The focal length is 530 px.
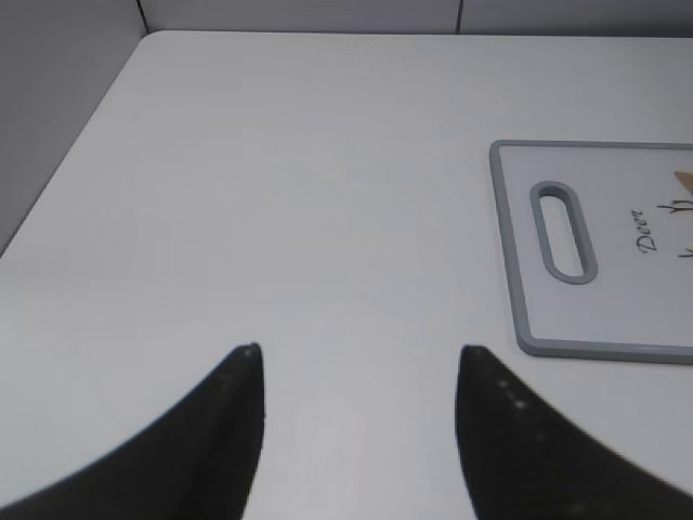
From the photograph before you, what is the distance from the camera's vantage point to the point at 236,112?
1.792 ft

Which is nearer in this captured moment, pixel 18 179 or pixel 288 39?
pixel 18 179

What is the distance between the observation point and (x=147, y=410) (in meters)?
0.345

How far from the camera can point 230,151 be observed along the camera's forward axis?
50.7 cm

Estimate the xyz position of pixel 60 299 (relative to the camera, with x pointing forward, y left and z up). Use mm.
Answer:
(402, 215, -43)

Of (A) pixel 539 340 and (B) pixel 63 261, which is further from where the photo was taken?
(B) pixel 63 261

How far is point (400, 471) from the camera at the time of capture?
12.47 inches

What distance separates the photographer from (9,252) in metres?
0.433

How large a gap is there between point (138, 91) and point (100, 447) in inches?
15.07

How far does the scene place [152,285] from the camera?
16.07 inches

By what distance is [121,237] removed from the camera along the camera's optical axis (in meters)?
0.440

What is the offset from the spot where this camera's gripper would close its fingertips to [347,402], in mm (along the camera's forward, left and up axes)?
(224, 3, -68)

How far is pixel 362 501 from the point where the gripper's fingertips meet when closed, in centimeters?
21.9

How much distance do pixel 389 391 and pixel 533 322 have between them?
0.113m

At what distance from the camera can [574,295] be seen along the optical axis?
388 mm

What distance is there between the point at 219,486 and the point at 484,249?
14.22 inches

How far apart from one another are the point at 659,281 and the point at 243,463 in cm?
38.5

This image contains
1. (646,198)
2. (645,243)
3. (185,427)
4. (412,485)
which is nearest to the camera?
(185,427)

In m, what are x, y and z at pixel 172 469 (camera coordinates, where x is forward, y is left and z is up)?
(0.072, 0.023, -0.031)

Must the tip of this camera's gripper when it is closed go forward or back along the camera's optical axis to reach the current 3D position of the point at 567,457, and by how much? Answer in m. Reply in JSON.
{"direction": "back", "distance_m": 0.045}

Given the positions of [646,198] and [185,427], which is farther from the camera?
[646,198]

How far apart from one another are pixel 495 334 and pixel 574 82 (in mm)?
329

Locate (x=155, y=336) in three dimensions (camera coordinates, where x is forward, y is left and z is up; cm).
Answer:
(37.9, 13.6, -6.7)

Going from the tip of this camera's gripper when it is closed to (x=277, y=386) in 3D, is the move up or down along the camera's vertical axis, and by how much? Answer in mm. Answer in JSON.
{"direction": "down", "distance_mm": 60}

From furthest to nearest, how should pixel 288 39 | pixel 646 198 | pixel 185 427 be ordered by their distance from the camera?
1. pixel 288 39
2. pixel 646 198
3. pixel 185 427

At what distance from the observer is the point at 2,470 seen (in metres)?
0.322

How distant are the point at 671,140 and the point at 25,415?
1.878 feet
